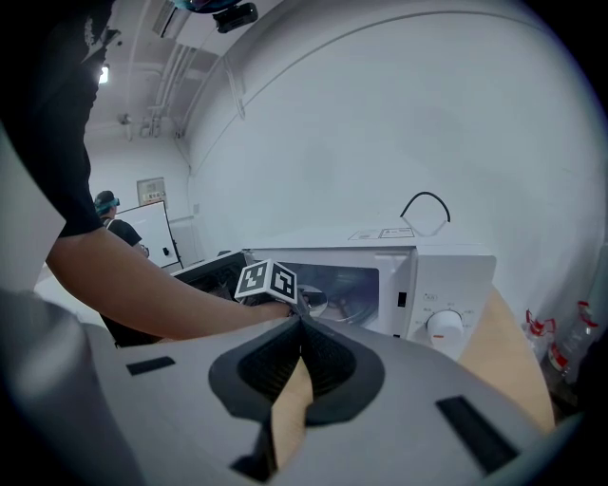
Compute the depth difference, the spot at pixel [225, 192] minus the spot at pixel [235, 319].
1.116 m

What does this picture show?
A wide fisheye view from a gripper shows a person's arm reaching in front of an open white microwave against a plain wall, with another person and a whiteboard in the background.

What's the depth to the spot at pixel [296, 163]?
0.772 m

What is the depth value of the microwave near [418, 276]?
0.110 m

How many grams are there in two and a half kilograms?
There are 2,500 grams in two and a half kilograms.

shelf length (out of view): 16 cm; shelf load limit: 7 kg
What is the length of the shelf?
16 cm

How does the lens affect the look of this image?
The wide fisheye lens bends straight lines and leaves the corners dark.

